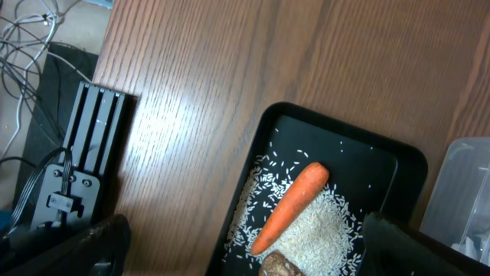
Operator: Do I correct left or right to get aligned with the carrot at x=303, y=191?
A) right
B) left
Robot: A) right
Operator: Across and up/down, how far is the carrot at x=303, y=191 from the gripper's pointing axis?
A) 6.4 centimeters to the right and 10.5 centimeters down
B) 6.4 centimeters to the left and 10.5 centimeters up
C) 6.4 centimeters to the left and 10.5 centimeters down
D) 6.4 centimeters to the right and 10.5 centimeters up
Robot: A) 6.4 centimeters to the right and 10.5 centimeters down
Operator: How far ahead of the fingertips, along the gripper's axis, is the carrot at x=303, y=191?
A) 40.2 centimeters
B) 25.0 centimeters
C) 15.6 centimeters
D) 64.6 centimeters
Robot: C) 15.6 centimeters
